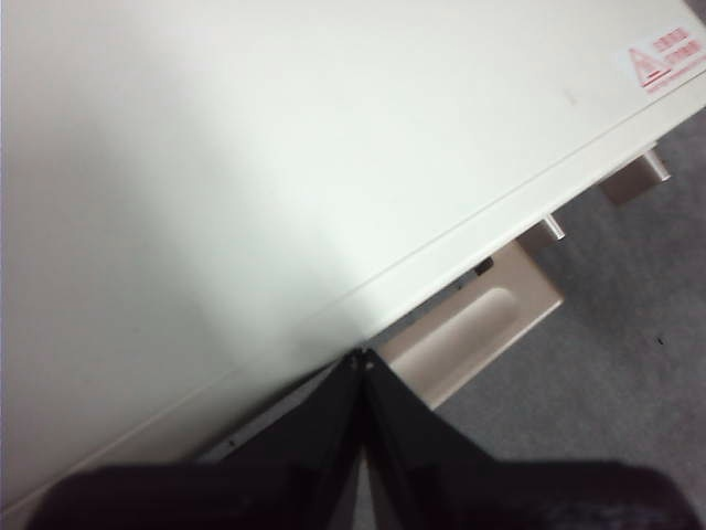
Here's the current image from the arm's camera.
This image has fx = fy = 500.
Is point [57, 377] more in the foreground than point [595, 198]? Return a boolean. -> true
Is point [483, 256] more in the foreground than point [87, 403]? Return a boolean. -> false
Is point [366, 453] more in the foreground than point [512, 162]? Return a boolean. -> true
What's the distance between point [87, 403] and point [512, 162]? Tell me briefly. -> I get 13.6 cm.
I want to know how far point [366, 453] is from point [595, 198]. Tell me briefly. -> About 41.3 cm, straight-line.
How far is it from point [41, 464] over to point [483, 256]? Tell me briefly. -> It's about 12.3 cm.
